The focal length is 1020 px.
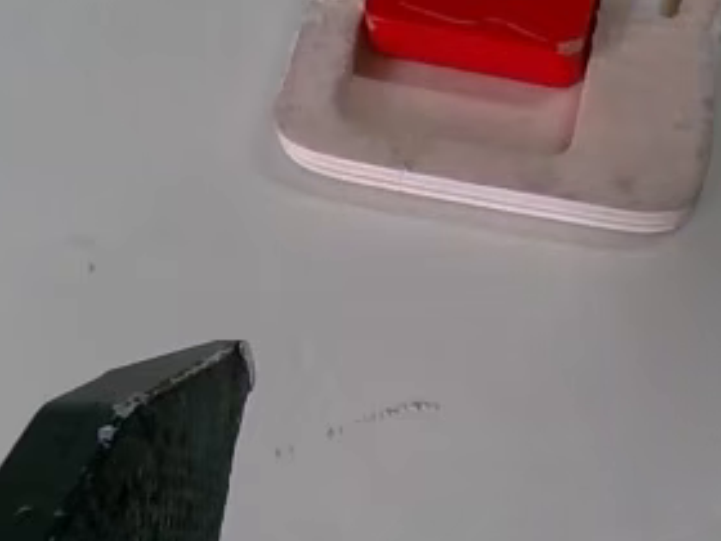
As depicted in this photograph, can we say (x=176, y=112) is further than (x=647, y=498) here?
Yes

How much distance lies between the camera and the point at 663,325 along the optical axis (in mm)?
131

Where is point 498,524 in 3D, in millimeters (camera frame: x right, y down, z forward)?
(17, 31, 123)

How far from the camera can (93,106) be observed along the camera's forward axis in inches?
5.98

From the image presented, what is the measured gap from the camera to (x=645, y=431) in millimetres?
126

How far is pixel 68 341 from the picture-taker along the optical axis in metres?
0.138

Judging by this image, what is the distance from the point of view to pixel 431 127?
0.448 feet

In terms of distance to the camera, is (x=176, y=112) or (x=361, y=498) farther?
(x=176, y=112)

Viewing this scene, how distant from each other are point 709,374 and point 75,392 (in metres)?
0.081

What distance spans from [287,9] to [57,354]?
0.059m

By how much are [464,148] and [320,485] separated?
4.7 centimetres

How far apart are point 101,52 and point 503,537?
90 mm

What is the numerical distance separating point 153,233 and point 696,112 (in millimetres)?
75

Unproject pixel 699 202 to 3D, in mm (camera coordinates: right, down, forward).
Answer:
(47, -10, 136)

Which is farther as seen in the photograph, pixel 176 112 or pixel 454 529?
pixel 176 112

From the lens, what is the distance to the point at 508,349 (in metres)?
0.132

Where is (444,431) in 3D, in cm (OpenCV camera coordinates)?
(1.1, 2.0, 12.8)

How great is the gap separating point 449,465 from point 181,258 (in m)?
0.046

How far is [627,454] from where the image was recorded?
12.5 centimetres

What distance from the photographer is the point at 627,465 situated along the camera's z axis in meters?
0.124

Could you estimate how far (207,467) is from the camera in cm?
9.3
